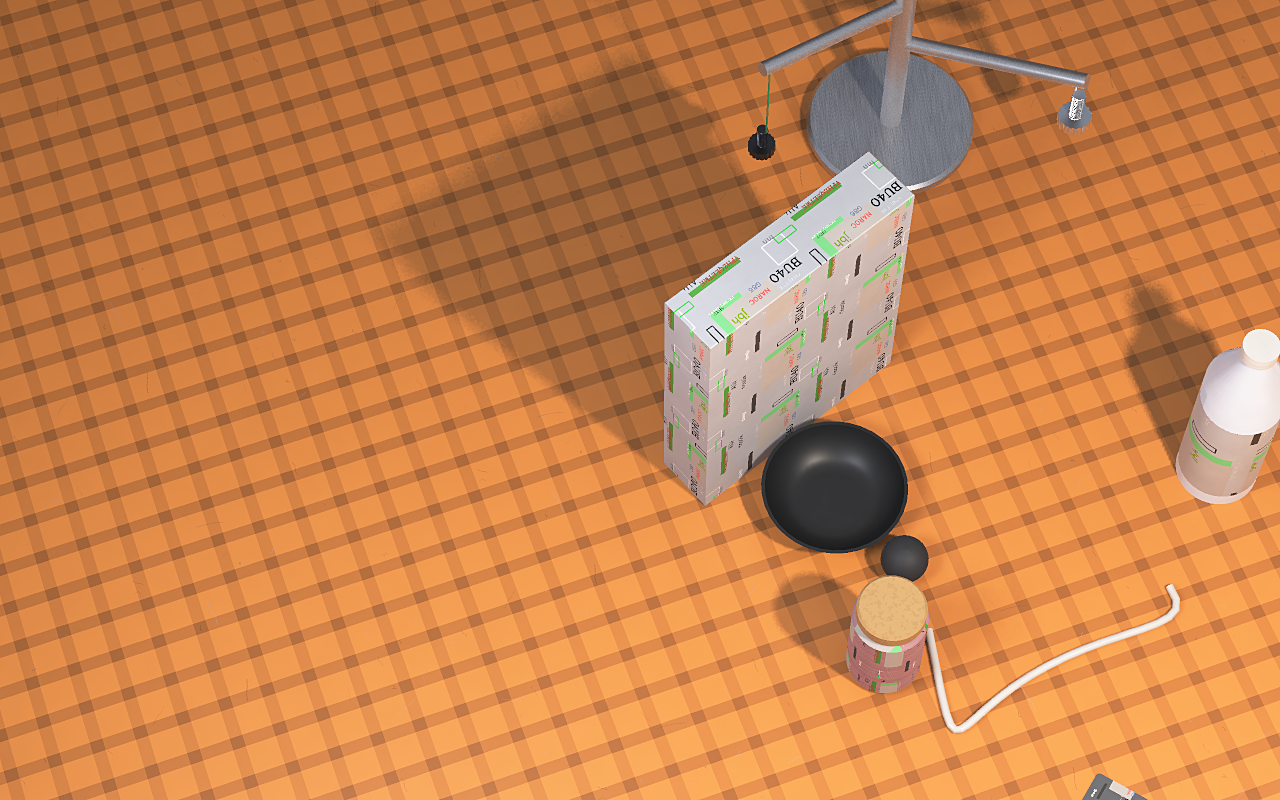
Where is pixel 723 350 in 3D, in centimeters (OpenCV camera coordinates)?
(6.4, -3.8, 229.8)

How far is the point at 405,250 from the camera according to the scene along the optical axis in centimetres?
264.2

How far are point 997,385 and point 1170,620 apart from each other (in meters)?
0.26

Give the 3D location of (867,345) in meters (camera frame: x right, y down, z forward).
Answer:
(0.191, -0.046, 2.515)

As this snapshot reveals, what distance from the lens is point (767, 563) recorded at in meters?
2.50

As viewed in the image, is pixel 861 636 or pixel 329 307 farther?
pixel 329 307

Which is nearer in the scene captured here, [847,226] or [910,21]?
[847,226]

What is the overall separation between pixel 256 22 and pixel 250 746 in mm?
710

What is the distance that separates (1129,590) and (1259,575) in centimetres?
11.0

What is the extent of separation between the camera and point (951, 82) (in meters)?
2.70

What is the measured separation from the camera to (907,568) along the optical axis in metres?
2.46

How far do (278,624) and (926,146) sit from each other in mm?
719

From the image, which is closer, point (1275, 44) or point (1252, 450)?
point (1252, 450)

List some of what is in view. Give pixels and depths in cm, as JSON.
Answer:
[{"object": "ball", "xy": [904, 557], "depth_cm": 246.0}, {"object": "bowl", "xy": [834, 487], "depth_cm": 252.8}]

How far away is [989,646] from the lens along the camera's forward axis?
8.087ft

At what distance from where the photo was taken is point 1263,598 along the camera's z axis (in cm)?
248.3

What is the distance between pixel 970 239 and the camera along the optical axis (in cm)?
264.4

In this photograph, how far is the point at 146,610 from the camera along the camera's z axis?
8.149 ft
